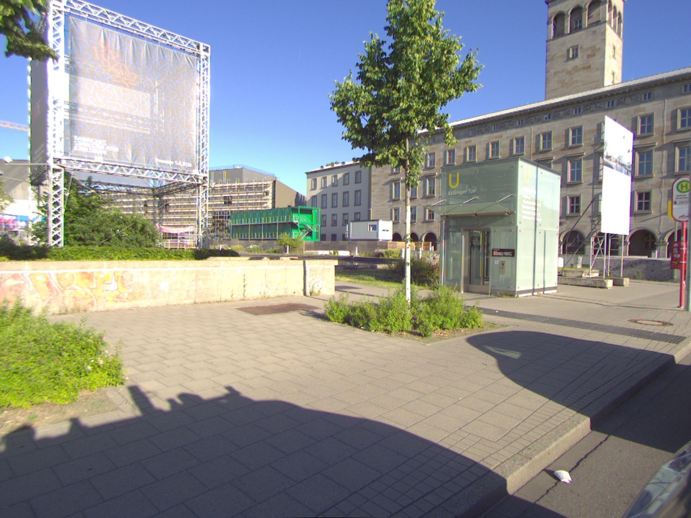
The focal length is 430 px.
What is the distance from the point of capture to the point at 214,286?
381 inches

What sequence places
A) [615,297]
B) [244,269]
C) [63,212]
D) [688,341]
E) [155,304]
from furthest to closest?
[615,297]
[63,212]
[244,269]
[155,304]
[688,341]

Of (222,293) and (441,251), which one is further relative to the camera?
(441,251)

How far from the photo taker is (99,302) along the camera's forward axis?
8022mm

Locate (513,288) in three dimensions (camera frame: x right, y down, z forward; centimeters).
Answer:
(523, 87, 1358)

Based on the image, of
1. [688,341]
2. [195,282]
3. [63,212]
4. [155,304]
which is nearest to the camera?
[688,341]

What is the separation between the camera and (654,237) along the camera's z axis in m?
51.4

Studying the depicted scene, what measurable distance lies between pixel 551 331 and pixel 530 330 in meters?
0.34

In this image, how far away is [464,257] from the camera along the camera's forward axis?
48.5ft

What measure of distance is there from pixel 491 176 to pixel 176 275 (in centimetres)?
1013

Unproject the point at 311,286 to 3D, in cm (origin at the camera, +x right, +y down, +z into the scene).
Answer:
(-94, 72, 1161)

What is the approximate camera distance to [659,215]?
4797cm

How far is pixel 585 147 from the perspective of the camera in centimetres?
5326

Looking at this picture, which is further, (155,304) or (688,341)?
(155,304)

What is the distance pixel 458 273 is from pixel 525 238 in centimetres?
245

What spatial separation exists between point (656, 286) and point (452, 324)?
16.3m

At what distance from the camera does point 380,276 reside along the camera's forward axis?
18.3 metres

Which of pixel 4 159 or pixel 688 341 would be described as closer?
pixel 688 341

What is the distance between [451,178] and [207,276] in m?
9.30

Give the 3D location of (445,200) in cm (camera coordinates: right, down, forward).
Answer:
(351, -200, 1527)

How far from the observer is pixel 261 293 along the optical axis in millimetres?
10525

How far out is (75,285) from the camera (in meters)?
7.74

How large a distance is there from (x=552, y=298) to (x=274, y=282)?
836 cm
